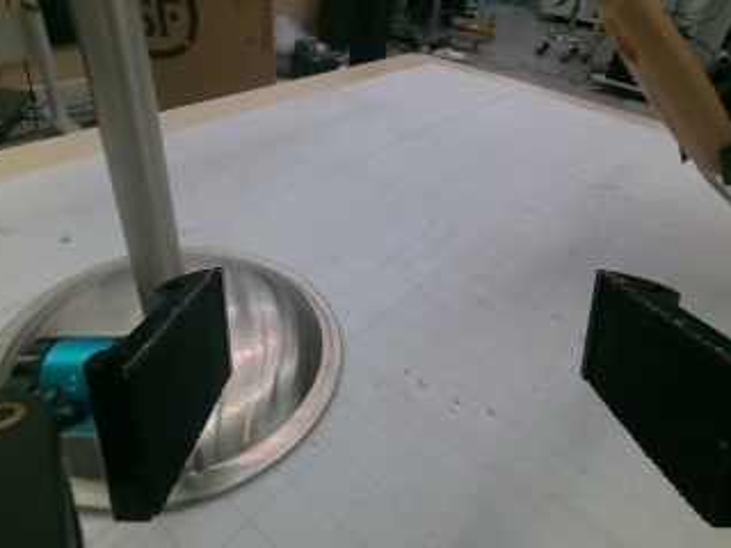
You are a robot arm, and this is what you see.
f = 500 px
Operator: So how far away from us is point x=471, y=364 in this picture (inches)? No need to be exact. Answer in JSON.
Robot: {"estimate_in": 9}
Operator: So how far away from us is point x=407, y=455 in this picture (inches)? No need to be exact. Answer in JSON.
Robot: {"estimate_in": 7}
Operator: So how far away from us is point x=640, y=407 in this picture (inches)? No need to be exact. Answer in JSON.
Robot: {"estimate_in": 3}
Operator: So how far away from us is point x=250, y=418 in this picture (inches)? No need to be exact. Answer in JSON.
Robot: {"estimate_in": 7}
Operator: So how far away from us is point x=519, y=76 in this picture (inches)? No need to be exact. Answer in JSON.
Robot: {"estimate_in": 119}
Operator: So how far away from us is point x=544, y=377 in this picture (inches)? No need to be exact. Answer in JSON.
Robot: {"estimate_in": 9}
